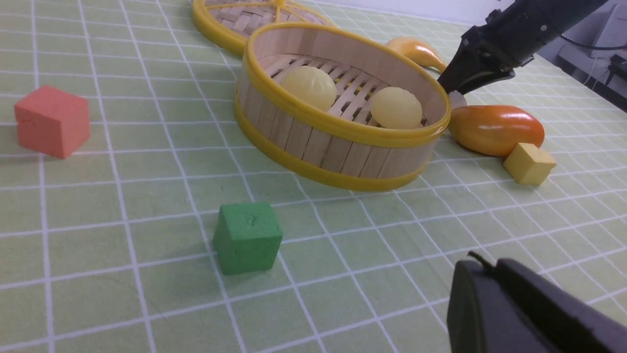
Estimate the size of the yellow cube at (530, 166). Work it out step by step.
Real size ≈ 4.7 cm
Edges: (512, 152), (545, 178)
Size in pixels = √((545 - 512)² + (178 - 152)²) = 42 px
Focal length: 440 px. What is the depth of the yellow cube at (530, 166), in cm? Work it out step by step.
Distance from the camera = focal length × real size / size in pixels = 440 × 4.7 / 42 = 49.2 cm
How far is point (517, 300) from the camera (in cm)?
9.6
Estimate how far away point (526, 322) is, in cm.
8.9
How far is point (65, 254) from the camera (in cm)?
26.7
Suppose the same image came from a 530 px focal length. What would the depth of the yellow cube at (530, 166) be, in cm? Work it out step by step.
Distance from the camera = focal length × real size / size in pixels = 530 × 4.7 / 42 = 59.3 cm
